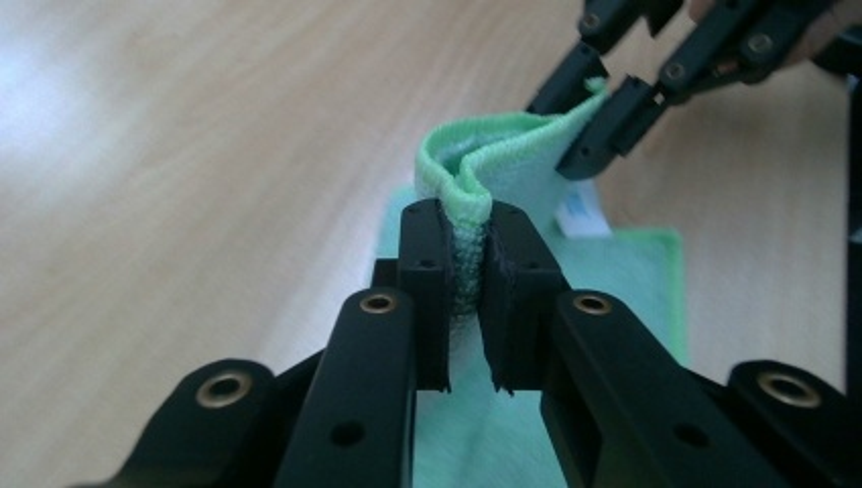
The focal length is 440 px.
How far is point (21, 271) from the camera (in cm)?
19.7
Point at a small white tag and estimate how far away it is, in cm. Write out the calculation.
Pixel: (582, 220)
Opposite edges: (557, 220), (599, 205)
Apparent size = sqrt((599 - 557)^2 + (220 - 205)^2) = 45 px
Actual size ≈ 2.2 cm
Distance = focal length * actual size / apparent size = 440 * 2.2 / 45 = 21.5 cm
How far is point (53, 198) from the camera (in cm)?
21.4
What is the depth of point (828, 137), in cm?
24.4
